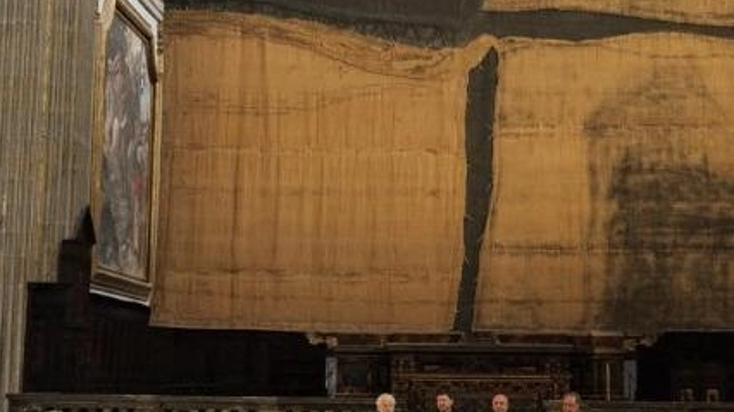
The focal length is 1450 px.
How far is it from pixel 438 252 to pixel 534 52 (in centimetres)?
283

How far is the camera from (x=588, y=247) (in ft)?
59.0

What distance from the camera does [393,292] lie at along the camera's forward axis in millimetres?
18302

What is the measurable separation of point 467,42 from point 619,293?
3737 mm

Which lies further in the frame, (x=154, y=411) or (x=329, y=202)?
(x=329, y=202)

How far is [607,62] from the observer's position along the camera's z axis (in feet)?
59.9

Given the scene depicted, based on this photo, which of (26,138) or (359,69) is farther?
(359,69)

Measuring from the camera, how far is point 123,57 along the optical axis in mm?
18131

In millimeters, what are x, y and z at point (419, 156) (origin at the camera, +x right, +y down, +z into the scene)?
(671, -631, 18400)

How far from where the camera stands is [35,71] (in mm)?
15556

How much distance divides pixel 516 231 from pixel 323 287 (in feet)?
8.32

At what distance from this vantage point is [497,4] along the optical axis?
60.9 ft

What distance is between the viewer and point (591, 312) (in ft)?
58.8

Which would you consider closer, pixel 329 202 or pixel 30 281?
pixel 30 281

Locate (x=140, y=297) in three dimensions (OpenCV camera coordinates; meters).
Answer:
(-2.84, 1.16, 18.52)

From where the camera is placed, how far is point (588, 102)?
59.9 ft

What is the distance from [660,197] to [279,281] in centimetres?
490

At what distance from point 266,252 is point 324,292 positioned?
0.89m

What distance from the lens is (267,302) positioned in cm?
1830

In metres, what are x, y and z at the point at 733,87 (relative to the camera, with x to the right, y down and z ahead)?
(4.61, -1.50, 18.01)

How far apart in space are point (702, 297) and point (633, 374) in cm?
166
